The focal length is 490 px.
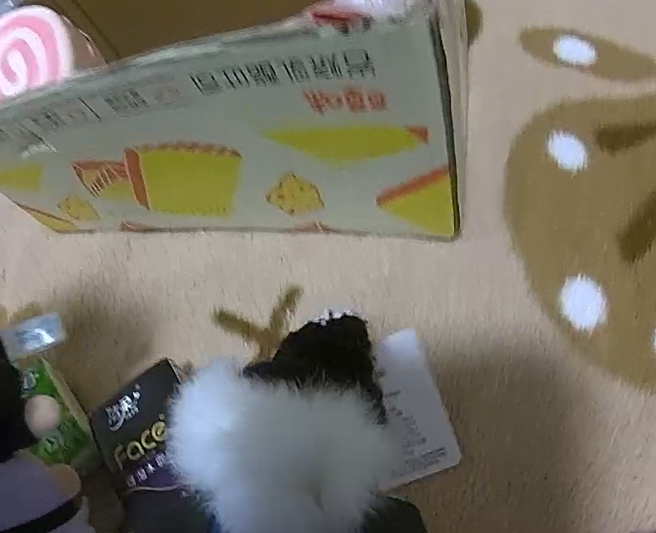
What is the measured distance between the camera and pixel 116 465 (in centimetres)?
16.4

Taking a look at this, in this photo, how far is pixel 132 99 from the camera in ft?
0.506

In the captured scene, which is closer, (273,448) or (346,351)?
(273,448)

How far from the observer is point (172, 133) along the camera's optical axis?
0.562 ft

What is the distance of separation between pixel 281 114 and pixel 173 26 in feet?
0.632

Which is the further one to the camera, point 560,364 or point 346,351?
point 560,364

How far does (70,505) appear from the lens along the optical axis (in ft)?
0.429

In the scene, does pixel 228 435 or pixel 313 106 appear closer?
pixel 228 435

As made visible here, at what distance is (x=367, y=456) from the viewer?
0.305 feet

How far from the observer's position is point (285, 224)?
0.221 metres

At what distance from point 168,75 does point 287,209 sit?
0.082 m

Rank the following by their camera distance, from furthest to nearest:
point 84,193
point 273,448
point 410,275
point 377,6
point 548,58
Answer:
point 548,58
point 84,193
point 410,275
point 377,6
point 273,448

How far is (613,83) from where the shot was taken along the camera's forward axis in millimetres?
225

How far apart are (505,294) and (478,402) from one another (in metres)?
0.045

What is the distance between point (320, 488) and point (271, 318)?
0.122m

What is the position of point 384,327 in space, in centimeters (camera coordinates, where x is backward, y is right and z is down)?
(-19.0, 2.2, 2.3)

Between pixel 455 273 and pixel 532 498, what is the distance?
0.300ft

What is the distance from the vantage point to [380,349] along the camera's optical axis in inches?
7.30

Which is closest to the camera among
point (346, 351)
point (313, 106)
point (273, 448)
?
point (273, 448)

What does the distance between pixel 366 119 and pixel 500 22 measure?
0.190 meters

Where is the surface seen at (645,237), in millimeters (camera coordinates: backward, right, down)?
(-180, 135, -17)

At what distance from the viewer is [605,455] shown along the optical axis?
0.143 m

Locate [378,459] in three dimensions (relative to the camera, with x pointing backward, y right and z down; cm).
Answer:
(-9.4, 1.1, 3.8)
